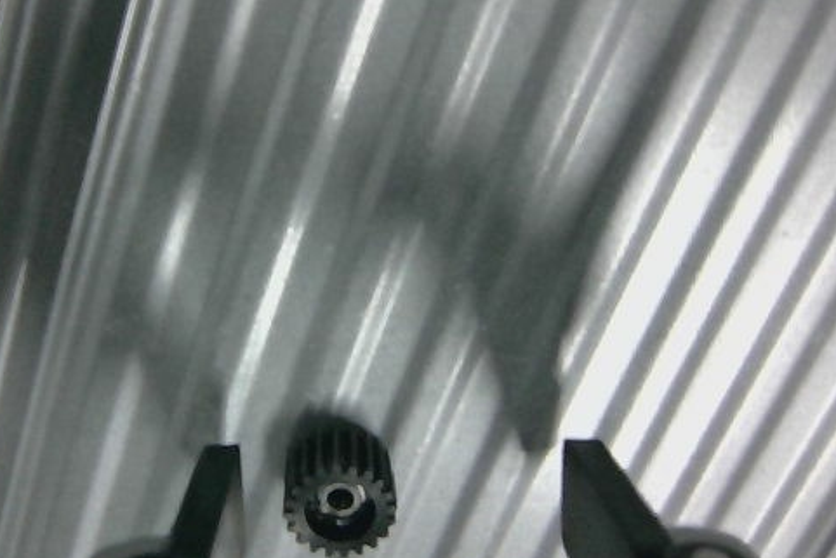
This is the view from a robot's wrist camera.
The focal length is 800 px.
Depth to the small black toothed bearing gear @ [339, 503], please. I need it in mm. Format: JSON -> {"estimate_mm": 153}
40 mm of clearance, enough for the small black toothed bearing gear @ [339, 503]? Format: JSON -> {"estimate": true}
